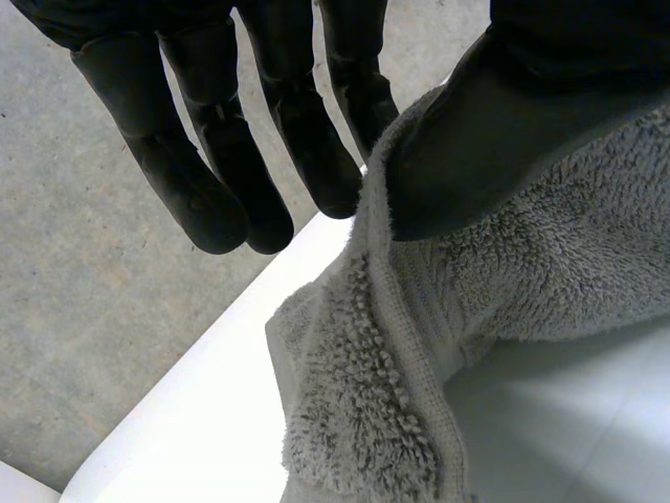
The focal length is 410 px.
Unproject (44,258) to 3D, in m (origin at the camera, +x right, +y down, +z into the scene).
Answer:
(-0.379, 0.004, 0.529)

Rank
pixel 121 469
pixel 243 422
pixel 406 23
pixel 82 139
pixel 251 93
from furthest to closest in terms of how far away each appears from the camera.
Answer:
pixel 406 23 > pixel 251 93 > pixel 82 139 > pixel 121 469 > pixel 243 422

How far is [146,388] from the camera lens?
1.936ft

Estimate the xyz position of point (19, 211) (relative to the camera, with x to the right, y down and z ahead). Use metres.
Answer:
(-0.400, -0.056, 0.515)

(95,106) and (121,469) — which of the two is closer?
(121,469)

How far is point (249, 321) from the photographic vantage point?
0.523 meters

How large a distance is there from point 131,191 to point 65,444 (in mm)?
358

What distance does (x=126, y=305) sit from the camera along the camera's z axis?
572 mm

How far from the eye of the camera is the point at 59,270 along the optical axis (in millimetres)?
537

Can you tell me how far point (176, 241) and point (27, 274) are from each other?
185 mm

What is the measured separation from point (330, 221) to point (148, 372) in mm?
342

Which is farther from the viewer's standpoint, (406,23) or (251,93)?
(406,23)

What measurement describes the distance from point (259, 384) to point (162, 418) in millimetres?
180

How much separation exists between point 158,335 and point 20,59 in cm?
39.3

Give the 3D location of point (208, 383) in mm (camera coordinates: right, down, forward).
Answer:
(-145, 146, 466)

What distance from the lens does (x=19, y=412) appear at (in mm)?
531

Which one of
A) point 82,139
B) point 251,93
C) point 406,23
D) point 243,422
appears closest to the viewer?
point 243,422

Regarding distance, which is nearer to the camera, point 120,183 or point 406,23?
point 120,183

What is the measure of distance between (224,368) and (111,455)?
0.656 feet

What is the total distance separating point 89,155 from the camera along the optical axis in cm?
54.1

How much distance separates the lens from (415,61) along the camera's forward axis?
73.1 centimetres

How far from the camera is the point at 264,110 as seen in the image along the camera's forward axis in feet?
2.068

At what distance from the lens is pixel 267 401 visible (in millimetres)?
351
